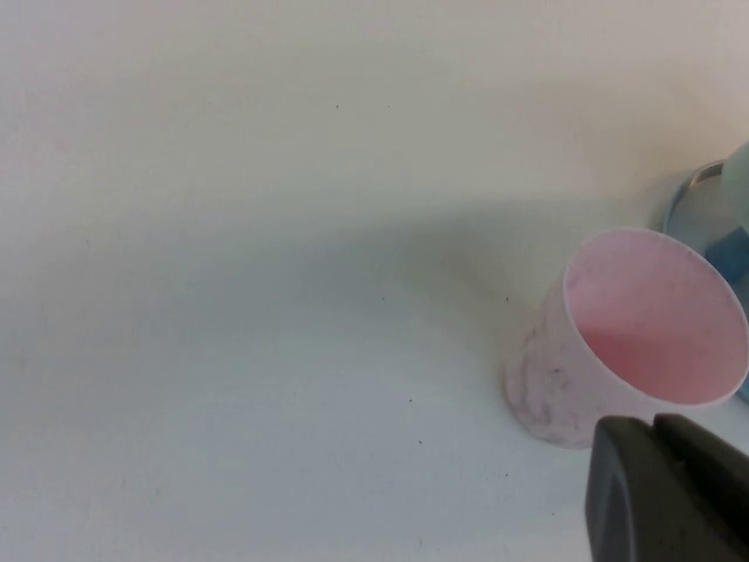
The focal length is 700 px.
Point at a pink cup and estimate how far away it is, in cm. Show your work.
Location: (638, 334)
Endpoints: (506, 368), (733, 295)
Size in pixels = √((733 - 506)² + (368 - 295)²) = 238 px
Physical size ≈ 10.8 cm
Depth = focal length × physical size / size in pixels = 700 × 10.8 / 238 = 31.8 cm
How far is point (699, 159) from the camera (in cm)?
49.4
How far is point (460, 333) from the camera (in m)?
0.369
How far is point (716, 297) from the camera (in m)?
0.296
